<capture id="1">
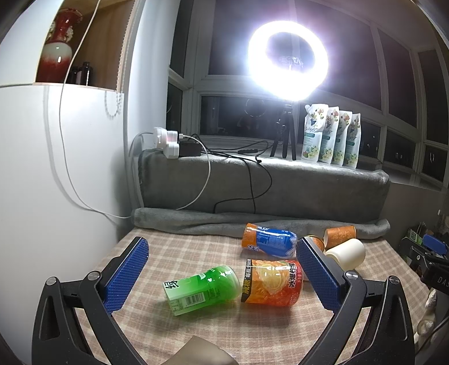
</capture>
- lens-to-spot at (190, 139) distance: 48.9 centimetres.
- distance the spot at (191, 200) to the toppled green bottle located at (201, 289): 28.8 centimetres.
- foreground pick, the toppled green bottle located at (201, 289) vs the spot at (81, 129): The toppled green bottle located at (201, 289).
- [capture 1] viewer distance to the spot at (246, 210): 48.1 centimetres.
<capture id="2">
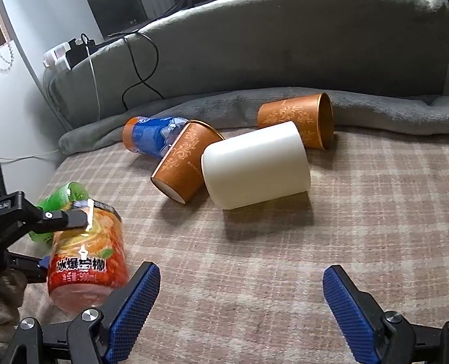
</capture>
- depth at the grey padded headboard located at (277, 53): 30.8 centimetres.
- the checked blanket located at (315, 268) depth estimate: 18.6 centimetres.
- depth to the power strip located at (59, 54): 40.0 centimetres.
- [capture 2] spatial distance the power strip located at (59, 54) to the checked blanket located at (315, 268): 62.5 centimetres.
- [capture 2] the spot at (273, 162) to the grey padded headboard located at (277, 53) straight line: 19.9 centimetres.
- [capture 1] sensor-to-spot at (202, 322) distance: 21.3 centimetres.
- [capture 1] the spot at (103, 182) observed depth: 38.5 centimetres.
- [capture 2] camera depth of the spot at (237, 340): 16.0 centimetres.
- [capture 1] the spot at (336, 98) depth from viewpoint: 101.1 centimetres.
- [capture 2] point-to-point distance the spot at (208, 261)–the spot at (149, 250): 7.5 centimetres.
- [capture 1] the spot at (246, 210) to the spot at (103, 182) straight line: 39.4 centimetres.
